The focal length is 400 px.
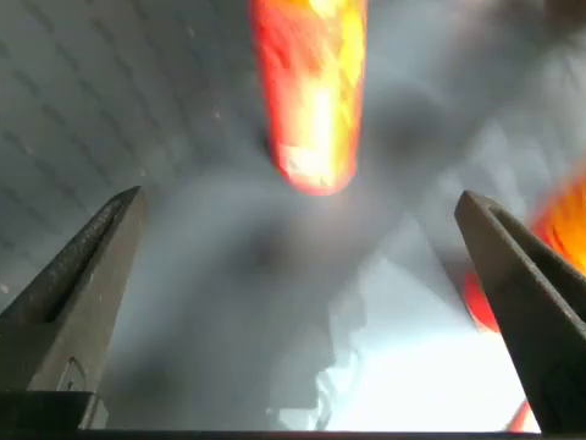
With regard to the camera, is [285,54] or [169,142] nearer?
[285,54]

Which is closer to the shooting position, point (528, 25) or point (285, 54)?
point (285, 54)

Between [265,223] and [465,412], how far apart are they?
0.18 metres

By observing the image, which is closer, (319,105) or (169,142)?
(319,105)

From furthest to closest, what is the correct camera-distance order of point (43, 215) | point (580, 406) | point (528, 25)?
point (528, 25) → point (43, 215) → point (580, 406)

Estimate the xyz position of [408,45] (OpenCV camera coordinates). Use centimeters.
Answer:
(11.4, -17.3, 40.2)

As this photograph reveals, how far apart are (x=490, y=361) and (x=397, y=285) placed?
0.07 m

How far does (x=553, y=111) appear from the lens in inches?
13.96

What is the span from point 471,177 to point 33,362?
32.1 cm

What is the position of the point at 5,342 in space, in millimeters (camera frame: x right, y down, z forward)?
(-52, 22, 68)

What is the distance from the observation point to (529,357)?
9.2 cm

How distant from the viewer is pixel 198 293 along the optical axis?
28.0 cm

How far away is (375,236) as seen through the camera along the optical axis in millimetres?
298

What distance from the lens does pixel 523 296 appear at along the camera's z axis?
0.10 m

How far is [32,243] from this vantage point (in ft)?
0.83

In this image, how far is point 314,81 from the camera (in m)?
0.22

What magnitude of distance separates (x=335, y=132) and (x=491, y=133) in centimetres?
16.0

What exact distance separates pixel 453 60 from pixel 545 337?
0.36m

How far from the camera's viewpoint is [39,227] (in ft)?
0.82

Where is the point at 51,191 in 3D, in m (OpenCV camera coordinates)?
(-0.153, -0.018, 0.242)

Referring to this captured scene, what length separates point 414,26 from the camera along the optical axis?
0.42m

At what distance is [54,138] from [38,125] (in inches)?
0.53

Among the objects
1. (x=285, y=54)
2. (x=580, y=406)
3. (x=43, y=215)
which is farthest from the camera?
(x=43, y=215)
